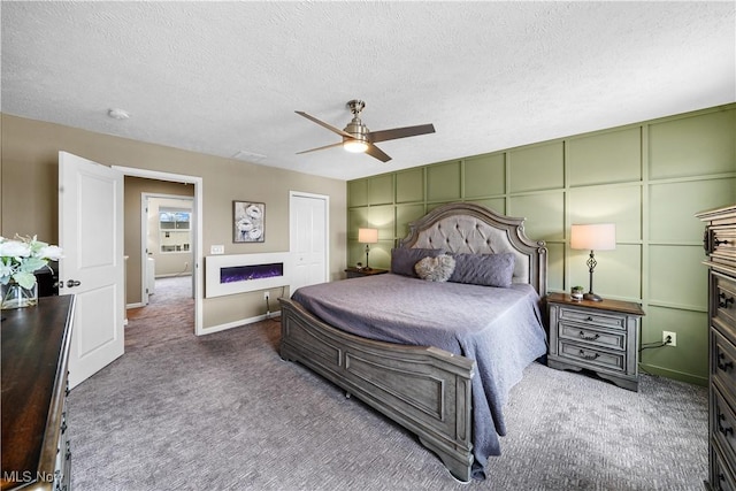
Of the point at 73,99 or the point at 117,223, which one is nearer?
the point at 73,99

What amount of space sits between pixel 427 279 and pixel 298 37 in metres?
2.72

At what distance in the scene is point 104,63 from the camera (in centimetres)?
186

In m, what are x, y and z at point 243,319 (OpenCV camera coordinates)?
(-1.88, 1.11, 4.31)

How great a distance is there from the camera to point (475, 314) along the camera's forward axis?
2.03m

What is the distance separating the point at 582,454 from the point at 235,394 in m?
2.50

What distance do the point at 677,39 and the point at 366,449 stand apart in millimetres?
3047

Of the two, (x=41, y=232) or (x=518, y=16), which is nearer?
(x=518, y=16)

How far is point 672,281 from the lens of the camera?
2629mm

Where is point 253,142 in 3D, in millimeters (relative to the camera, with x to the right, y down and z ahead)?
(-1351, -1222, 3371)

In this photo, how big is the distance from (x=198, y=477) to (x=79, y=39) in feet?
8.44

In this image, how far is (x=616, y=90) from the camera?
7.18 feet

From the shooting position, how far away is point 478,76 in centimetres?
200

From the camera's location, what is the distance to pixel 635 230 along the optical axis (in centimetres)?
278

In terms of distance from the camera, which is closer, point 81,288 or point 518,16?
point 518,16

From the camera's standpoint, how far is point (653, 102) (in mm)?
2377

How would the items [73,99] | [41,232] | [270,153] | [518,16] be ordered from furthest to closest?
[270,153], [41,232], [73,99], [518,16]

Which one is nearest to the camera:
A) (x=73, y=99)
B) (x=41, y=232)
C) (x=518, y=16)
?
(x=518, y=16)

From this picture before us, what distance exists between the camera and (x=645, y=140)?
2.71m

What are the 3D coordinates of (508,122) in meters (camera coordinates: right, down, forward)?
(1.38, -1.21, 2.80)

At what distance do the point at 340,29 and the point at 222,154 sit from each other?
9.74 ft

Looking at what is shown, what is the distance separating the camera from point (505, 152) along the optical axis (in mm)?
3602

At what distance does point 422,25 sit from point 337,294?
6.96 ft
